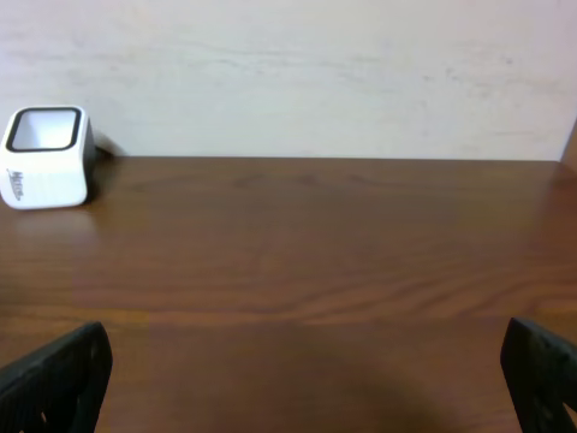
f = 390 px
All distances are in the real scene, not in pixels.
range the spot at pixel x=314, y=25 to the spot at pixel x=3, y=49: 406 millimetres.
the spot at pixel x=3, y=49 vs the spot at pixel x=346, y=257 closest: The spot at pixel x=346, y=257.
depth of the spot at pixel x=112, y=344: 294 millimetres.
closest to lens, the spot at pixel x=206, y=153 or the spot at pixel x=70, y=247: The spot at pixel x=70, y=247.
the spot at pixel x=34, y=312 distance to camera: 320 millimetres.
